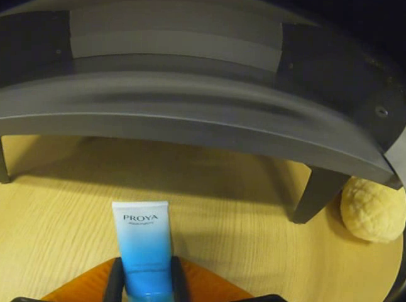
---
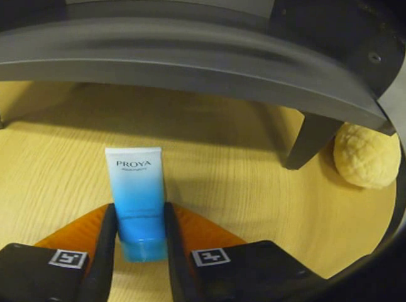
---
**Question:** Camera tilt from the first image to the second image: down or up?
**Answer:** down

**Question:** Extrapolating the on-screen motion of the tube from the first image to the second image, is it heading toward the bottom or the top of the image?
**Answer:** the top

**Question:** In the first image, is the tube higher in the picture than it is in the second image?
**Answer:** no

